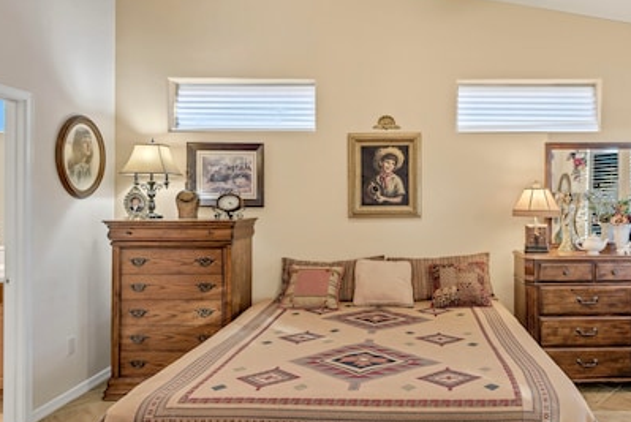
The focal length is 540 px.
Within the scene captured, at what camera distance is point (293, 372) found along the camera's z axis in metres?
2.52

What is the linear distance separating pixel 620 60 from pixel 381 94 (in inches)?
77.3

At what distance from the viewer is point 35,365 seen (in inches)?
147

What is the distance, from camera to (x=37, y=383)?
3764mm

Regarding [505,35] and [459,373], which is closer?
[459,373]

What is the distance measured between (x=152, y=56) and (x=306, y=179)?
1.60 m

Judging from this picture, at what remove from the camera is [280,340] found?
307 cm

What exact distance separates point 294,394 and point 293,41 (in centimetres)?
298

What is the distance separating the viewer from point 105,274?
4.56 metres

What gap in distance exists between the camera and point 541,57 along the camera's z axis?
13.5ft

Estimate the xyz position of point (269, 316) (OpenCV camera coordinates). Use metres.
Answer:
(-0.29, 0.69, 3.67)

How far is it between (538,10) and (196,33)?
2.78 m

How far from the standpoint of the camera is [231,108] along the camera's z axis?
14.6 ft

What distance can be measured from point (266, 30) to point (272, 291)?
211 centimetres

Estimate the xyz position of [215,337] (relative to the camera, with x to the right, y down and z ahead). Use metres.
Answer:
(-0.55, 0.71, 3.20)

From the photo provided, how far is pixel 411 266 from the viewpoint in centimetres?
407

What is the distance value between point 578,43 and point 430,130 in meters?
1.39

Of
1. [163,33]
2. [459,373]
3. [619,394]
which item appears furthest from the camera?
[163,33]

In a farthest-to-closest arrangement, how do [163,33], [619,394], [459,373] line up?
[163,33] → [619,394] → [459,373]

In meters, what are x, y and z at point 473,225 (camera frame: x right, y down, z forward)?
(1.28, 0.12, 4.24)

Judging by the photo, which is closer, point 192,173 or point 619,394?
point 619,394

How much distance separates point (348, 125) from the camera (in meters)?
4.31
